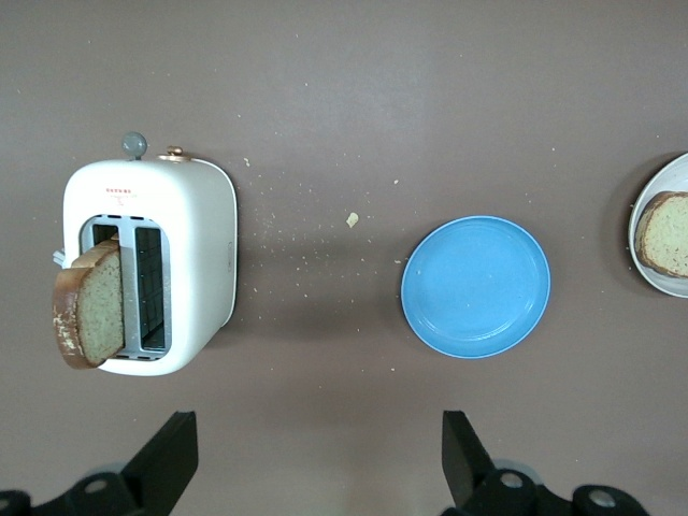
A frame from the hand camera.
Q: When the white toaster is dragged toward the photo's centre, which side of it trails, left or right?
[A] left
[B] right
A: [A]
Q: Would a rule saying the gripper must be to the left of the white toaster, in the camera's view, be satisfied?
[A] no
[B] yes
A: [A]
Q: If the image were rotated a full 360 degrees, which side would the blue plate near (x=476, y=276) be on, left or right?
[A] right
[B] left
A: [A]
